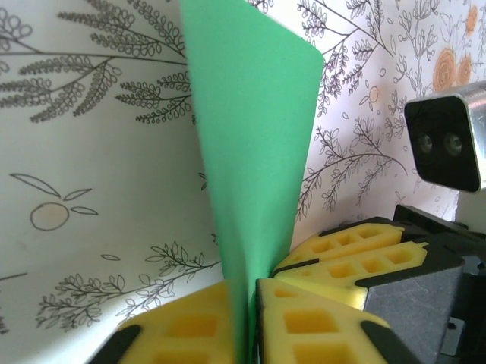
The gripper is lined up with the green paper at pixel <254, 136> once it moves 0.0 inches to the right and 1.7 inches up.
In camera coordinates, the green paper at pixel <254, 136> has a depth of 3.9 inches.
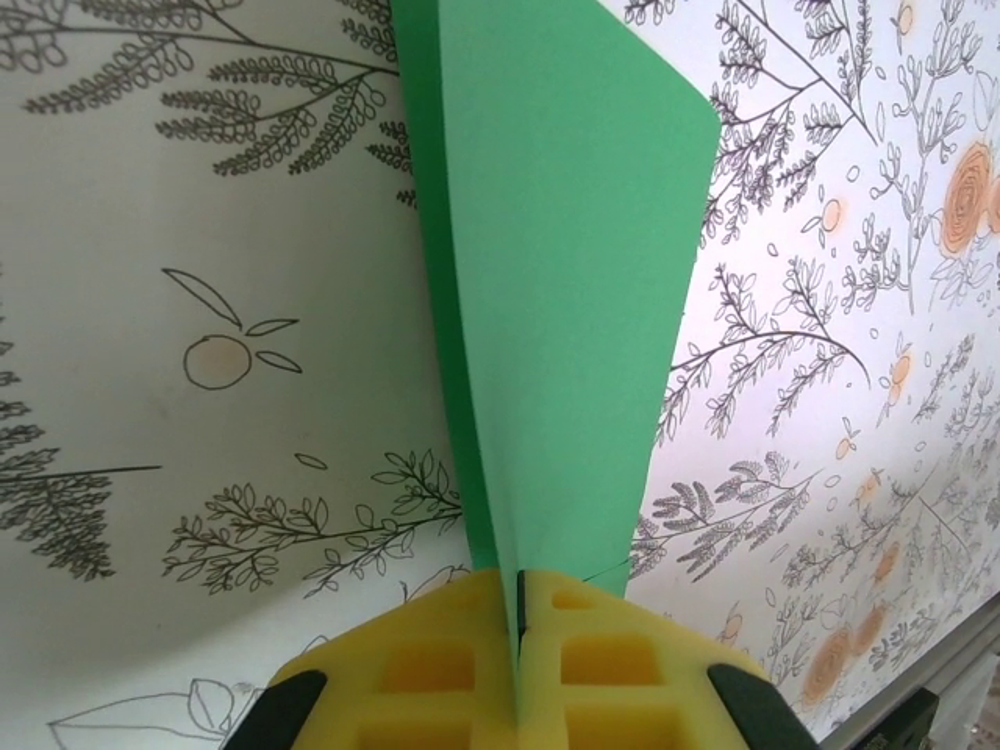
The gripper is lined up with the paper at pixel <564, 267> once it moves 0.3 inches to the right and 1.6 inches up.
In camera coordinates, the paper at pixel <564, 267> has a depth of 4.3 inches.
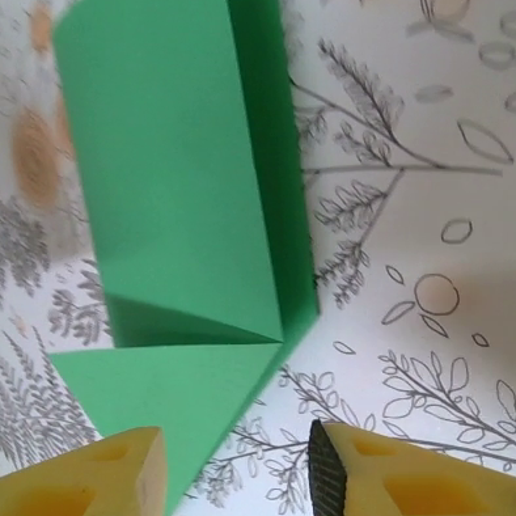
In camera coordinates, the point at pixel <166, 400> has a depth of 6.0 inches.
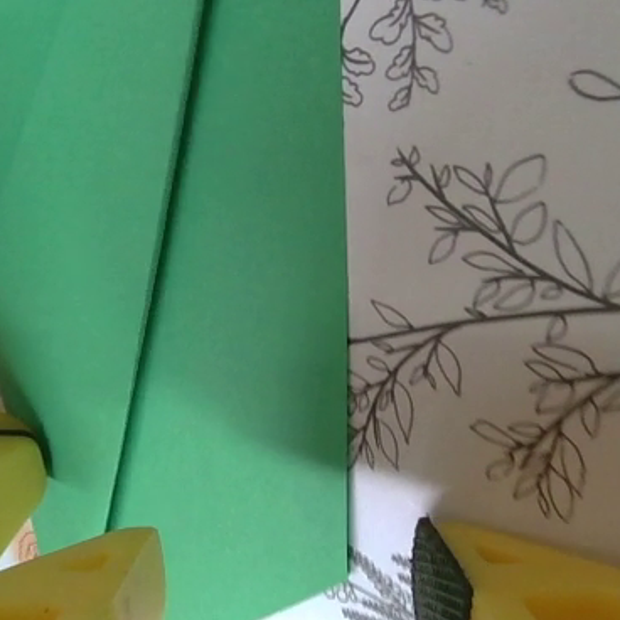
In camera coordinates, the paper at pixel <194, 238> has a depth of 3.9 inches.
